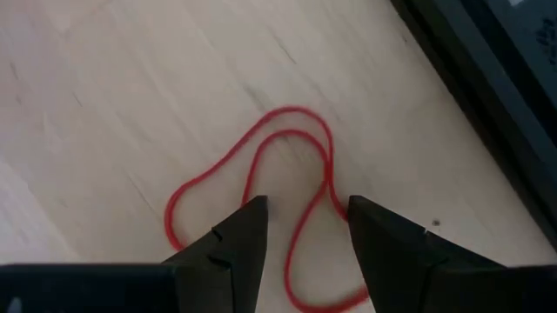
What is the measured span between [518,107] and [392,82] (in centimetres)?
4.1

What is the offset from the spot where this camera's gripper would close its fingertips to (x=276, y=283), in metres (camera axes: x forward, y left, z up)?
(0.001, 0.012, -0.031)

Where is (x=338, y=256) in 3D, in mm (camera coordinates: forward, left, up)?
(108, -23, -38)

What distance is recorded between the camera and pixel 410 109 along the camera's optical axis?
0.105 meters

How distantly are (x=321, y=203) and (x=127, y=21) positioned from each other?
0.102m

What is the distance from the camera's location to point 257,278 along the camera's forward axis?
0.086 meters

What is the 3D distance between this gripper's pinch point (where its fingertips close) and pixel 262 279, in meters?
0.034

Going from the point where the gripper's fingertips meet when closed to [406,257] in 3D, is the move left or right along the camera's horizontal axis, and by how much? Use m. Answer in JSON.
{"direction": "right", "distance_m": 0.019}

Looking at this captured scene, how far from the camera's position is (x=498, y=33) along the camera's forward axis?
0.290ft

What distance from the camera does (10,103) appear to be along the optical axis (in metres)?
0.110

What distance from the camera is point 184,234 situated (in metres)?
0.110

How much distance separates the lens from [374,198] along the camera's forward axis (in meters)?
0.107

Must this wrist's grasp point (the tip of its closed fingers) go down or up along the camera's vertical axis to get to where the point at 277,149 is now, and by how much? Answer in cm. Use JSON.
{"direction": "up", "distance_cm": 2.2}

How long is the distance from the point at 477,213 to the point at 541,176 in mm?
24

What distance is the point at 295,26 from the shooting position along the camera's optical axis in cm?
10.5

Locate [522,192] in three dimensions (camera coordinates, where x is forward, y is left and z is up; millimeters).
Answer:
(104, -91, -13)

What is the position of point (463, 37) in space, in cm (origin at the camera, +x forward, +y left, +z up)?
(9.3, -6.1, 4.0)

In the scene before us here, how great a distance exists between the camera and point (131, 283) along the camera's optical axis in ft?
0.116

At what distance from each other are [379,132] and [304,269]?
0.060 metres

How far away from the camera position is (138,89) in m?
0.108

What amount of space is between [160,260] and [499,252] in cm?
13.1
